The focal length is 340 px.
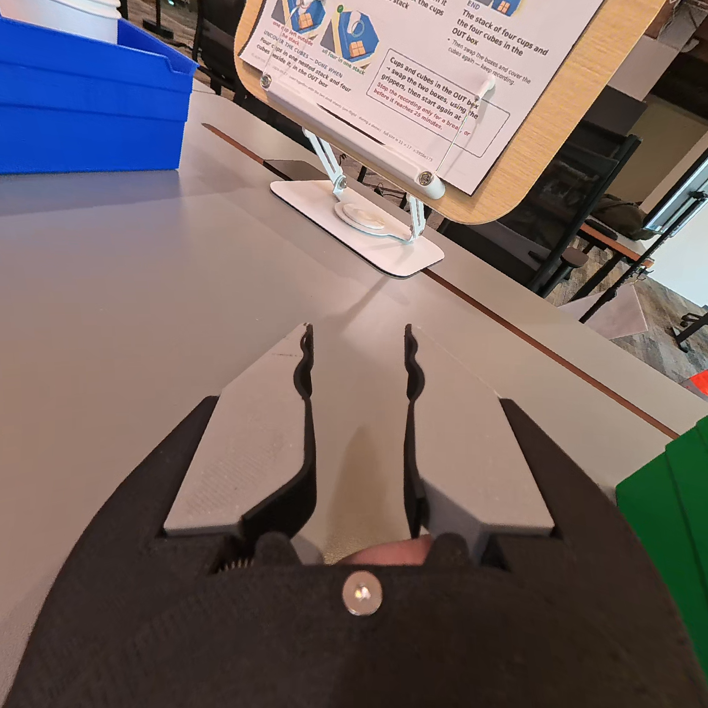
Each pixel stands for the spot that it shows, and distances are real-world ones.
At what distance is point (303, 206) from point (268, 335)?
255 mm

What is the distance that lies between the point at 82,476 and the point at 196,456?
4.58 inches

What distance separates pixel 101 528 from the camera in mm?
62

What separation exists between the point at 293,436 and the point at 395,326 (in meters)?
0.26

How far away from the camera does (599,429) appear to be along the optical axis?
324 mm

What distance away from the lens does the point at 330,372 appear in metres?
0.25

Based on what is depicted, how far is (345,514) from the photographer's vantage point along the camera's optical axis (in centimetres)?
17.9

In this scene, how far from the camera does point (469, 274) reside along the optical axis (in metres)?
0.49

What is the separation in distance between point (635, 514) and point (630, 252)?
2040mm

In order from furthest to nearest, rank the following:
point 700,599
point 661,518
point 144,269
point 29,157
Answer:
point 29,157
point 144,269
point 661,518
point 700,599

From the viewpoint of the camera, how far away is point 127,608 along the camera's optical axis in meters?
0.05

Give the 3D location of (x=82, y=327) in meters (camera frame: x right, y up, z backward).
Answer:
(-0.160, 0.016, -0.204)

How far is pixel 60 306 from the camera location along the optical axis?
0.686ft

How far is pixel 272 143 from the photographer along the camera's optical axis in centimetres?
59.4

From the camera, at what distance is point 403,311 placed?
35.2 centimetres

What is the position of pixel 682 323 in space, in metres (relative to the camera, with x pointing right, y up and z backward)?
(3.974, 0.374, -4.055)

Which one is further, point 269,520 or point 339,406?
point 339,406

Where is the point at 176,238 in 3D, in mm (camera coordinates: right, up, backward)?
(-154, 100, -300)

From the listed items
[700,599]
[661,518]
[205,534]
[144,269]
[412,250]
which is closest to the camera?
[205,534]

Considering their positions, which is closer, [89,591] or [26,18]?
[89,591]

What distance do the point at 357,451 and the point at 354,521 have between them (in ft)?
0.14

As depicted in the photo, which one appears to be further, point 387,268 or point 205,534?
point 387,268

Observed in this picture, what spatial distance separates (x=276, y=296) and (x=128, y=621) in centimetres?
26.1
